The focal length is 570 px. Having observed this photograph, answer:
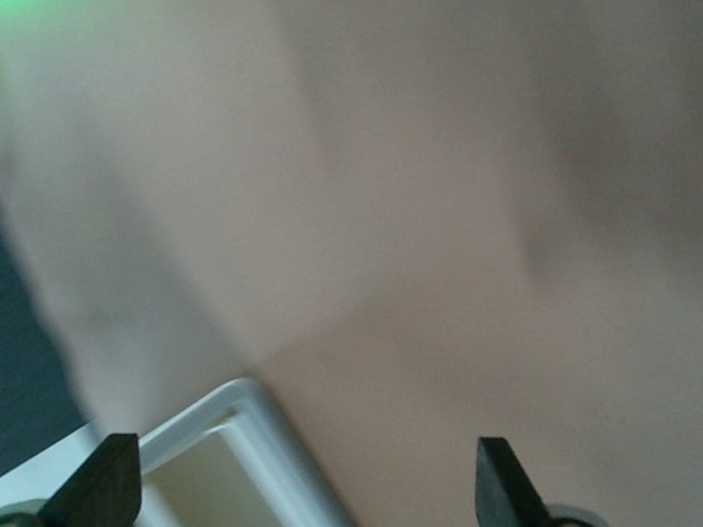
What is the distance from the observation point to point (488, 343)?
8.61 inches

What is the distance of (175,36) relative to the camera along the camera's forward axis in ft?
0.892

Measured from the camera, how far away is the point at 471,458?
0.254 meters

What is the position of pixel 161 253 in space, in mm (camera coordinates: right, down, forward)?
(-128, -7, 384)

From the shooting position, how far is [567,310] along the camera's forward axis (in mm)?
189

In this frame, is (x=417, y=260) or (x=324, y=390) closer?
(x=417, y=260)

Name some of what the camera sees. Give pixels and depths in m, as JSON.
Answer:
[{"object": "cabinet", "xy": [245, 481], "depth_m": 0.356}]

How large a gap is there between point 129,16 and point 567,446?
288 millimetres

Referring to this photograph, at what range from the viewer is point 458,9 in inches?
6.71

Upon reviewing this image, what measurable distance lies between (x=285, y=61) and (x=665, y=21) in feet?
0.459

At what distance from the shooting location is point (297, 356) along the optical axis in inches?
12.59

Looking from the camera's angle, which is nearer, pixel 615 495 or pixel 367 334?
pixel 615 495

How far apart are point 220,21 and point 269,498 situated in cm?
27.0

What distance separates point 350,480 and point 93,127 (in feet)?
0.915

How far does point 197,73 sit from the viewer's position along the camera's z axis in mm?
271

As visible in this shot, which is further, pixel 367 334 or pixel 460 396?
pixel 367 334

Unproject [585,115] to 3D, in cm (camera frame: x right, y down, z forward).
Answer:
(6.5, -4.1, 15.8)

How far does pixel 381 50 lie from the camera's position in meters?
0.195
